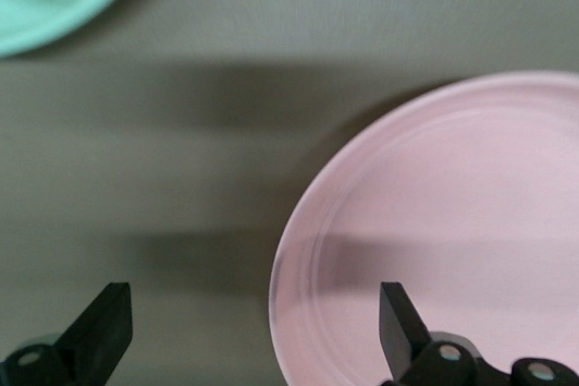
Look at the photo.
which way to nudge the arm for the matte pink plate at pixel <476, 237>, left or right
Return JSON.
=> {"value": "right"}
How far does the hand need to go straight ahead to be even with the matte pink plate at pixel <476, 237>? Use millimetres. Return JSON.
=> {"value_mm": 31}
